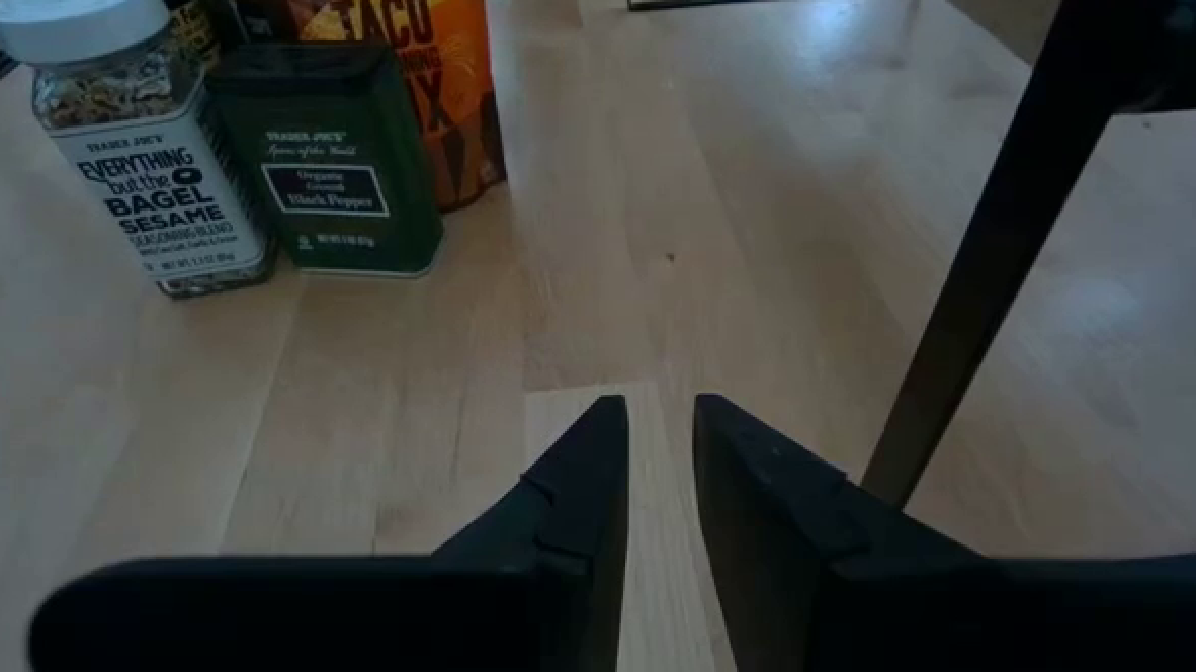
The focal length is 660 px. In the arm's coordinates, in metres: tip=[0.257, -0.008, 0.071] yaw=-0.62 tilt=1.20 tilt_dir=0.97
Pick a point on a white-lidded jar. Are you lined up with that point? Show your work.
White-lidded jar: at (77, 23)
Going straight down, the gripper lands at: (655, 624)
Offset right in the image ≈ -0.159 m
Offset up in the image ≈ 0.123 m
Image right, in the arm's axes = (cos(yaw), sin(yaw)) = (cos(-0.62), sin(-0.62)) = (0.814, -0.581)
Image up, in the arm's axes = (-sin(yaw), cos(yaw)) = (0.581, 0.814)
Move = offset right * image right + offset up * image up = -0.159 * (0.814, -0.581) + 0.123 * (0.581, 0.814) = (-0.058, 0.193) m
Target = tip + move = (0.257, -0.008) + (-0.058, 0.193) = (0.199, 0.185) m
Distance to move = sqrt((-0.058)^2 + 0.193^2) = 0.202 m
Lined up (within 0.02 m)? 0.202 >= 0.02, so no
